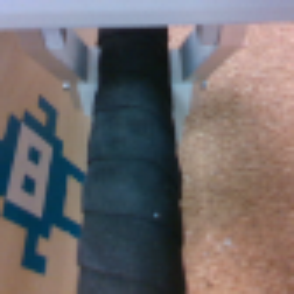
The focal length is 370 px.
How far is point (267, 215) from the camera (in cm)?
24.2
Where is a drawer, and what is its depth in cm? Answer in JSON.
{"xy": [36, 106], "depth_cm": 15.2}
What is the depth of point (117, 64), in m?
0.137
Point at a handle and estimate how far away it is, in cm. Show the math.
Position in the image: (131, 176)
Edge pixels: (89, 161), (176, 161)
Size in pixels = 176 − 89 = 87 px
Physical size ≈ 2.8 cm
Distance from the camera = focal length × physical size / size in pixels = 370 × 2.8 / 87 = 11.9 cm
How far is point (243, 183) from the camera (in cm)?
25.9
